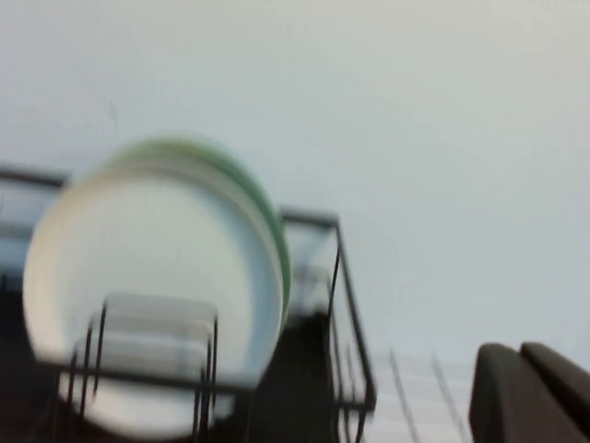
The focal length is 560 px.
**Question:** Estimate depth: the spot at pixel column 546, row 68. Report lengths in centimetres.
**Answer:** 46.9cm

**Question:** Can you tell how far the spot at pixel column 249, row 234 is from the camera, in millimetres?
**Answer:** 428mm

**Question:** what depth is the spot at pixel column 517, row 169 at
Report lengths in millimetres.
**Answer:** 502mm

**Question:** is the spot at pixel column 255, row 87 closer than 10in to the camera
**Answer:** Nope

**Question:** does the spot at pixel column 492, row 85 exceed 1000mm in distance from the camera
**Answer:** Nope

